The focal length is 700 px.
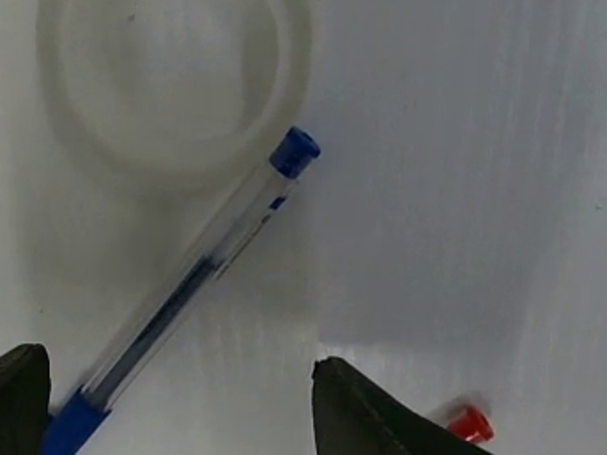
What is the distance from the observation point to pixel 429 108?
142 mm

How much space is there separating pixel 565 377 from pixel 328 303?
54mm

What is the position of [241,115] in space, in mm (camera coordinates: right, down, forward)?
(-13, -23, 144)

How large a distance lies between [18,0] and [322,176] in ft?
0.24

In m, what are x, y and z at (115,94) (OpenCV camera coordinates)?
(-0.039, -0.028, 0.145)

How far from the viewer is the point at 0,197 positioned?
15.5 cm

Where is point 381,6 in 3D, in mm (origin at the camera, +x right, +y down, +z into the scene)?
(14, -41, 137)

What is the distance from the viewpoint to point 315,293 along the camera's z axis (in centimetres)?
15.7

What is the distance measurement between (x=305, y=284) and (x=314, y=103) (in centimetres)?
4.0

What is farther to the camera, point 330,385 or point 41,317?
point 41,317

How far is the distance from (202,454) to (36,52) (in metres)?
0.10

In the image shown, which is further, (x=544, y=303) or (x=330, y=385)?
(x=544, y=303)

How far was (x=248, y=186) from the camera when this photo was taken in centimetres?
14.7

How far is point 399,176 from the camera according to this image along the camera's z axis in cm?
14.7

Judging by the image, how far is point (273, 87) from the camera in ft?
0.46

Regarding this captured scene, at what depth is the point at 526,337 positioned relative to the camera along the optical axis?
15.7 cm

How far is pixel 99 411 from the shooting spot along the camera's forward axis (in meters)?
0.17

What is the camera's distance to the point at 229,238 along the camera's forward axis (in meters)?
0.15

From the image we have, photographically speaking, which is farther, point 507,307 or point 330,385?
point 507,307

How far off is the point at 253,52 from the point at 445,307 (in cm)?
6.8
